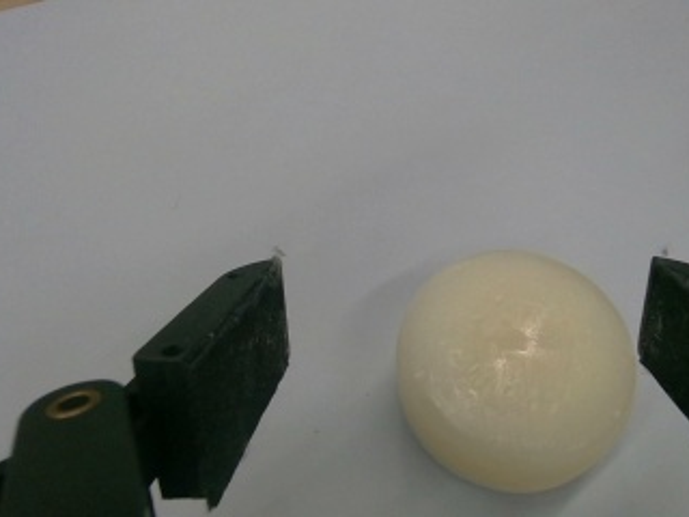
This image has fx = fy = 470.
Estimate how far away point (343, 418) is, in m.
0.15
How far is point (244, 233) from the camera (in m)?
0.18
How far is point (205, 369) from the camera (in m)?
0.07
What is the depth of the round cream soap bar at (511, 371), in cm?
12.6
